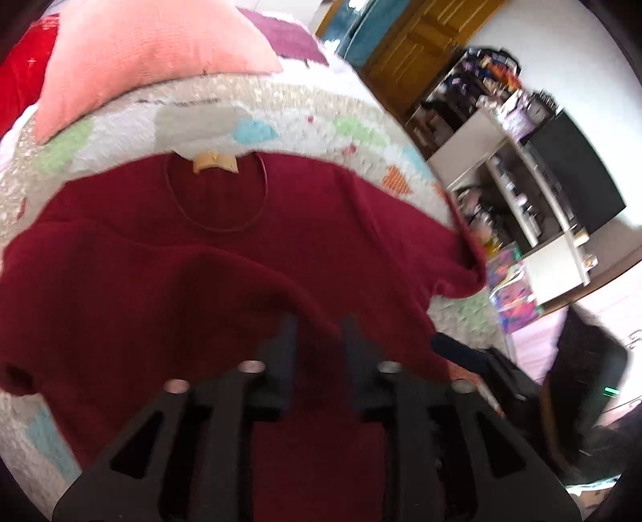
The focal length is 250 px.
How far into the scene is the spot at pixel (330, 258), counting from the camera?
about 0.230 meters
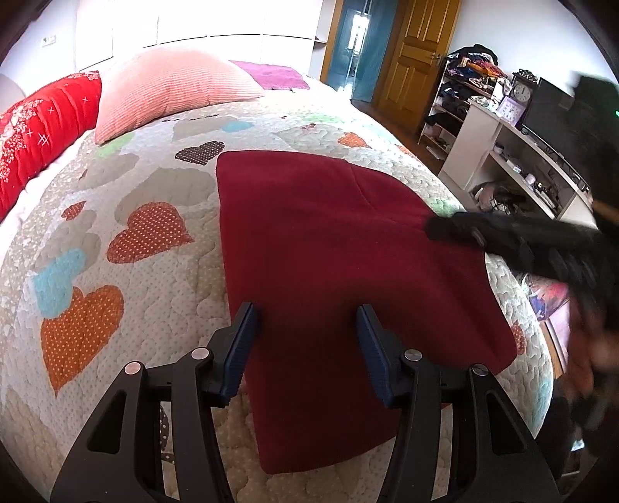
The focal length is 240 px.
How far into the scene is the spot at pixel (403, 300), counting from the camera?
about 0.131 meters
